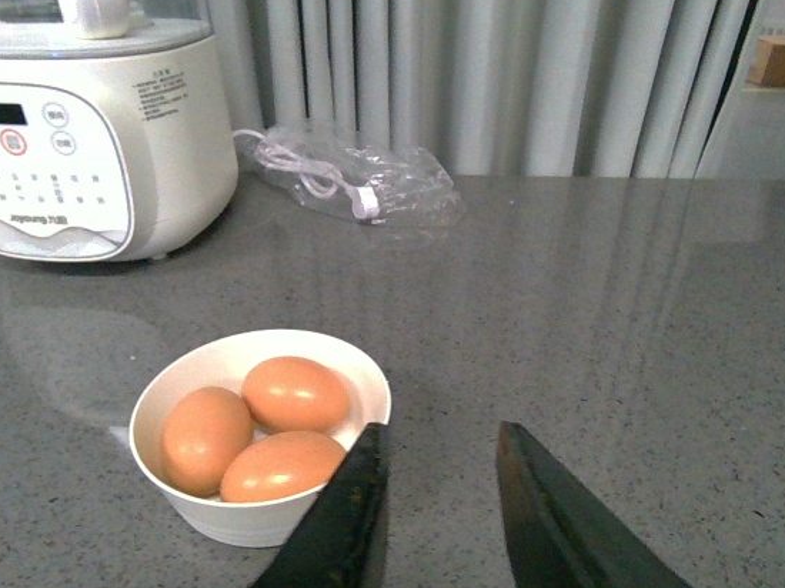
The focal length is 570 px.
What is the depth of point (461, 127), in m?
0.670
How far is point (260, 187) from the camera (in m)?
0.640
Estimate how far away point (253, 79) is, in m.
0.632
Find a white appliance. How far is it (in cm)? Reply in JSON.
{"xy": [80, 146], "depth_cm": 39.0}
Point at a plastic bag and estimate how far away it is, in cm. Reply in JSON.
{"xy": [337, 174], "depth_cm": 56.9}
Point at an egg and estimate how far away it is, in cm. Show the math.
Position in the image: (284, 464)
Endpoints: (222, 481), (343, 448)
Span in the image = sqrt((343 - 222)^2 + (481 - 448)^2) = 125 px
True span ≈ 5.3 cm
Distance from the camera = focal length * true span / span in the image = 570 * 5.3 / 125 = 24.2 cm
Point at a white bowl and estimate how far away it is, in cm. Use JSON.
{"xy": [261, 524], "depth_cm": 22.9}
